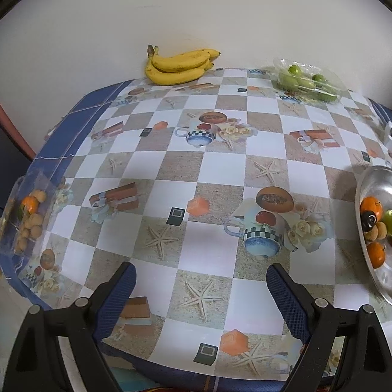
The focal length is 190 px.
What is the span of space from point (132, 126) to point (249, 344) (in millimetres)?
439

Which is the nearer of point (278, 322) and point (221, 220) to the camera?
point (278, 322)

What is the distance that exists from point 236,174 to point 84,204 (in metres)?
0.265

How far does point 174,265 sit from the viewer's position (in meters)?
0.215

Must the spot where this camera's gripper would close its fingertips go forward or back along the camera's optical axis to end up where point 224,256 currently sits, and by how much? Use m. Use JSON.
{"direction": "forward", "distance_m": 0.084}

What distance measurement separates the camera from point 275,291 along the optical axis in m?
0.091

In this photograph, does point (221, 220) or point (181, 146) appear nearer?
point (221, 220)

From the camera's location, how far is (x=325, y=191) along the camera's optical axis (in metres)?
0.230

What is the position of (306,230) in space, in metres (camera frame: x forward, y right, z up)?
(0.208, 0.144, -0.043)

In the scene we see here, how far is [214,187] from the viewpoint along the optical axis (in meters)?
0.263

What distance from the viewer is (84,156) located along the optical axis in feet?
1.187

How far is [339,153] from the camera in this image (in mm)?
260

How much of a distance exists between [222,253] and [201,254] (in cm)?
2.5

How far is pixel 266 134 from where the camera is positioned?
0.989 ft

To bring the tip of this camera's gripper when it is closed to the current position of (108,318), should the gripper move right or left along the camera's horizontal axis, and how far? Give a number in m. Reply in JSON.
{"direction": "left", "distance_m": 0.044}

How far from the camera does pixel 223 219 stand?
0.770 feet

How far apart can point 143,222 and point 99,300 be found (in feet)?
0.615

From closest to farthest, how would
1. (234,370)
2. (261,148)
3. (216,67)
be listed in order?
1. (234,370)
2. (261,148)
3. (216,67)

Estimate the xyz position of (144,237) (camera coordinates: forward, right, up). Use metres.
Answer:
(0.241, -0.070, -0.055)

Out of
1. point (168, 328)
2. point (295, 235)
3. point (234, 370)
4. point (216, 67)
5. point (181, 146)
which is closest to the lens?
point (234, 370)

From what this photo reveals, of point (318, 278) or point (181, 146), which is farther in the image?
point (181, 146)

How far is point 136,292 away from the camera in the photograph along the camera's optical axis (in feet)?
0.662

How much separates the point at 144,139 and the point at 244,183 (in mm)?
211

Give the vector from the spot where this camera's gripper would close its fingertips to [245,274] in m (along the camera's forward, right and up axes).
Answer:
(0.069, 0.055, -0.044)

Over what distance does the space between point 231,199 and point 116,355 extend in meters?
0.266

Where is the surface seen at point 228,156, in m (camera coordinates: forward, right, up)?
(0.288, 0.052, 0.064)

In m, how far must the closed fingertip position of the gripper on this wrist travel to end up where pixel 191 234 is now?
0.105
